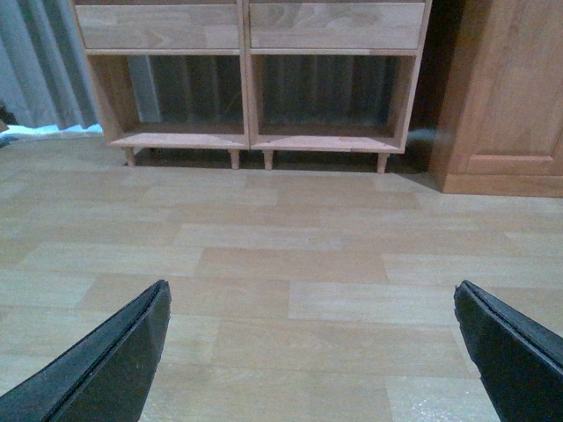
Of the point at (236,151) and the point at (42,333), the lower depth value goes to the point at (42,333).
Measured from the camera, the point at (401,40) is 113.3 cm away.
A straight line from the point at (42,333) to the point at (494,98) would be 138.8 cm long.
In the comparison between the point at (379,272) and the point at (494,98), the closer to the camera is the point at (379,272).
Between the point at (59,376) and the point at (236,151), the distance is 139.7 cm.
